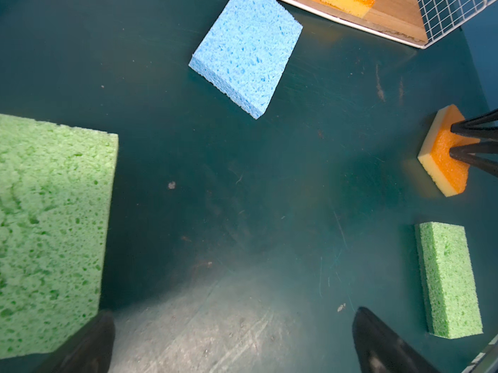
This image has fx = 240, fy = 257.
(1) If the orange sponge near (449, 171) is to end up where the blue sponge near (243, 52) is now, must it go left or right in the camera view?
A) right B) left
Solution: B) left
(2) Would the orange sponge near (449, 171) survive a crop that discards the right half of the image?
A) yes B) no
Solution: B) no
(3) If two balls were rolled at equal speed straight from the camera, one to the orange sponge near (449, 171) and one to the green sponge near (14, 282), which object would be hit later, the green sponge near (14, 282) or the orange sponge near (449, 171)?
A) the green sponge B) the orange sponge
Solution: B) the orange sponge
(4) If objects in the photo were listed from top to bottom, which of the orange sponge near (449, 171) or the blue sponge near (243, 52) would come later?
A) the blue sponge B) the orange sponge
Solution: B) the orange sponge
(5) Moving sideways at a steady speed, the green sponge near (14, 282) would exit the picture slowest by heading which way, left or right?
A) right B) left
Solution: A) right
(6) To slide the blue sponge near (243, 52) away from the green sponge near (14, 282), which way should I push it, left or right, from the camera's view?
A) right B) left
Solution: A) right
